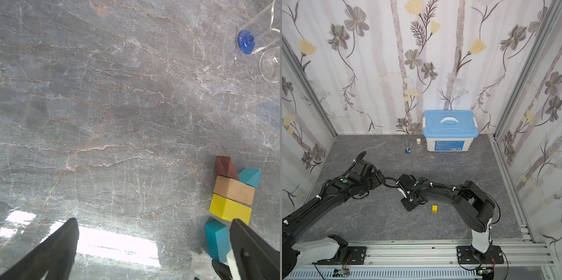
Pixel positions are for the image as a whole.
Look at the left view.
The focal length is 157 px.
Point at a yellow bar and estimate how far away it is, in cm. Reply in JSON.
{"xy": [228, 211], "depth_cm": 24.0}
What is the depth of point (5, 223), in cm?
16.6
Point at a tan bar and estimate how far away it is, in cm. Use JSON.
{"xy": [234, 190], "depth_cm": 24.6}
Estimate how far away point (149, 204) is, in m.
0.23
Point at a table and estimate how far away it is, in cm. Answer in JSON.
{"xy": [94, 97], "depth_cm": 20.2}
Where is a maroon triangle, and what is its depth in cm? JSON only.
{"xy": [224, 167], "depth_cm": 25.0}
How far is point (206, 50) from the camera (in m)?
0.27
